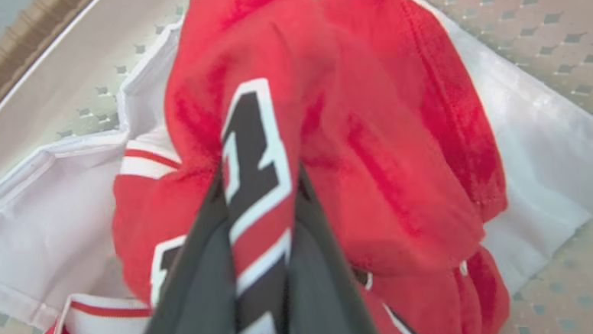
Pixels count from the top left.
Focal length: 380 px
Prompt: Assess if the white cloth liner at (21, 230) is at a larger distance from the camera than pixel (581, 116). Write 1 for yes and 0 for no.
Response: 0

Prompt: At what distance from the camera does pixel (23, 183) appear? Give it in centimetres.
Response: Roughly 13.8 cm

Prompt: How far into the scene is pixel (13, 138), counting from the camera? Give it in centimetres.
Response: Roughly 12.5 cm

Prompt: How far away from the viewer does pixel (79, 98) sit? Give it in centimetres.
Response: Roughly 13.9 cm

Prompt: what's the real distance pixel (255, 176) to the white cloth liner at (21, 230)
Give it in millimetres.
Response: Roughly 128 mm

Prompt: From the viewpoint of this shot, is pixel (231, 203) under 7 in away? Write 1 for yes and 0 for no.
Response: 1

